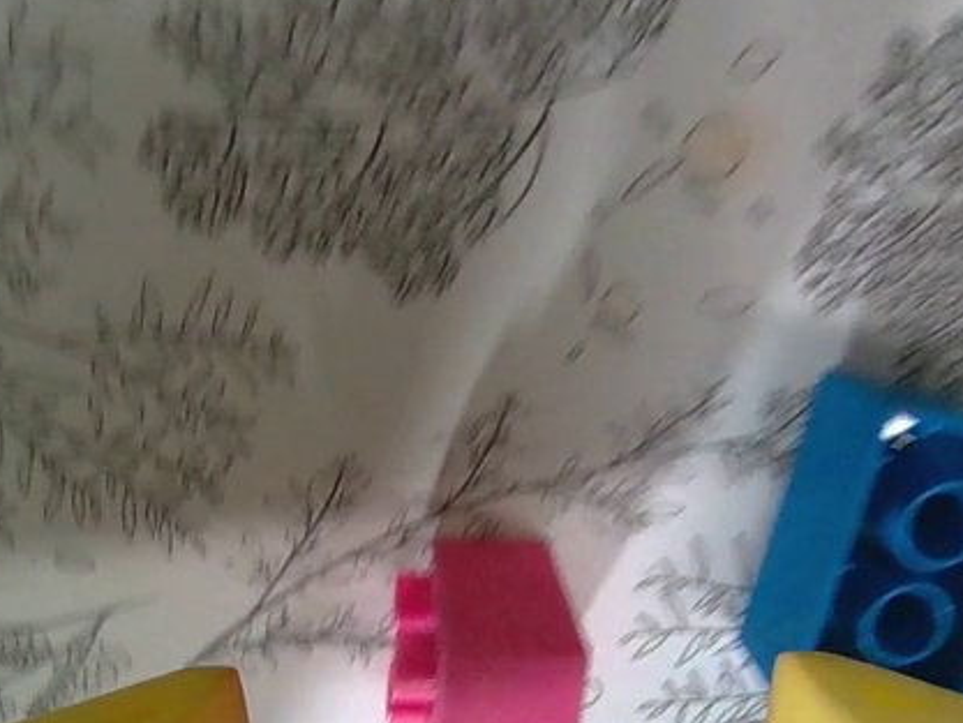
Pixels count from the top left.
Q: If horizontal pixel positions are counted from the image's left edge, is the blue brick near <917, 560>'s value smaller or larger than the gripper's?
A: larger
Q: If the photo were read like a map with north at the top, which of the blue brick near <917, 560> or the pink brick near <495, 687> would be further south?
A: the pink brick
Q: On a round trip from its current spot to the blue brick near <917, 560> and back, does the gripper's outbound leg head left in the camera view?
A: no
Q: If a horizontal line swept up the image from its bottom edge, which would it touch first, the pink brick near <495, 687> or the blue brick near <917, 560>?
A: the pink brick
